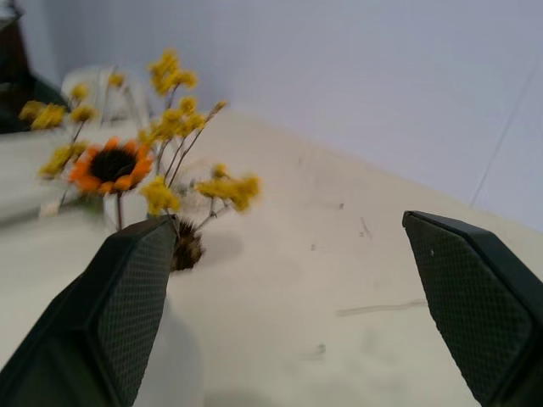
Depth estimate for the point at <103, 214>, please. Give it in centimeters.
47.3 cm from the camera.

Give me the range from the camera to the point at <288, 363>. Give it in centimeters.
Close to 30.1 cm.

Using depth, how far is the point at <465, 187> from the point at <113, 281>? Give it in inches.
Approximately 27.0 in.

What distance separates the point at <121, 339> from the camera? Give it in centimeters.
About 6.5 cm.

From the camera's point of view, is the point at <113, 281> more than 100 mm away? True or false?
False.

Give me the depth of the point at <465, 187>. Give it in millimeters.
Looks like 620 mm.

